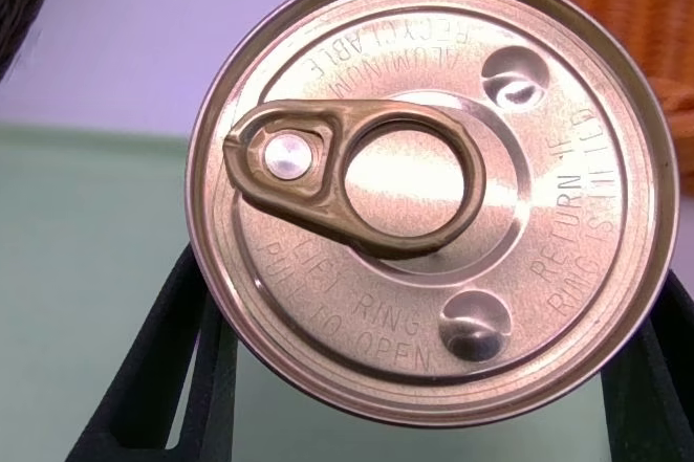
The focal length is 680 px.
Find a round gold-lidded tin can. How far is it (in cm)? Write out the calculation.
Position in the image: (431, 163)
Edges: (187, 193), (677, 193)
Size in the image = 677 - 187 = 490 px
Actual size ≈ 7.2 cm
Distance from the camera = focal length × actual size / size in the image = 680 × 7.2 / 490 = 10.0 cm
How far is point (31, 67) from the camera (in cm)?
36.3
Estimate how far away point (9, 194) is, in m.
0.32
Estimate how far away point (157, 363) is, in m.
0.10
